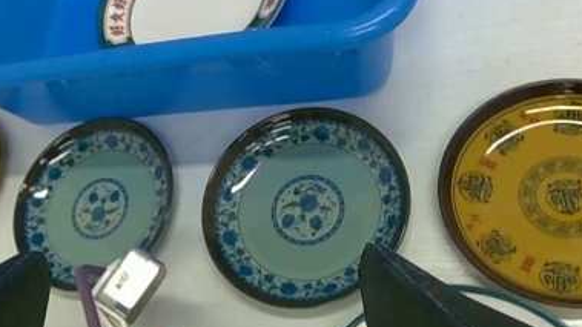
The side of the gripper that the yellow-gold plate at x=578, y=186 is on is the right.
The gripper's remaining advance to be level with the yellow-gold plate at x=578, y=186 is 161 millimeters.
